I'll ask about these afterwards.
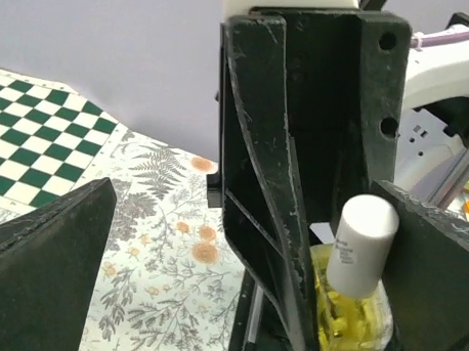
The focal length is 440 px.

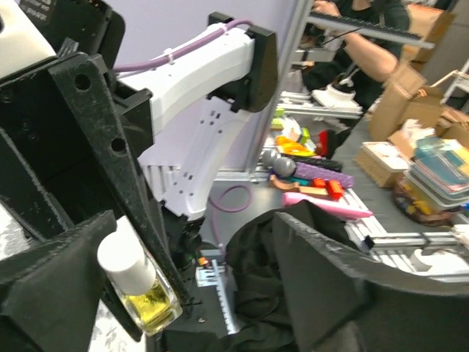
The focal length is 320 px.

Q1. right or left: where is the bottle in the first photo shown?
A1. Right

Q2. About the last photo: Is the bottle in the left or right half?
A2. Left

